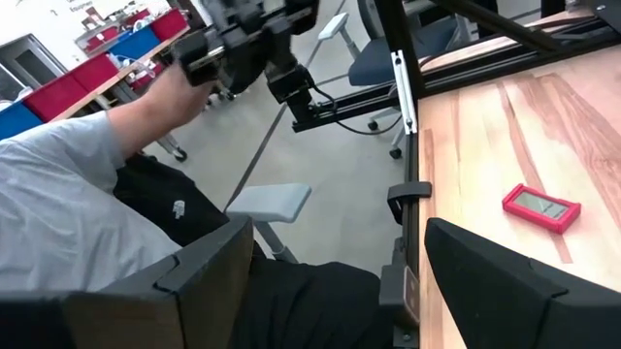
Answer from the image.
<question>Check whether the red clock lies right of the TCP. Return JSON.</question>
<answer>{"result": true}</answer>
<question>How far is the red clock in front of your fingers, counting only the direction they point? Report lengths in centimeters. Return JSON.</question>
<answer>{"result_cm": 20.2}</answer>
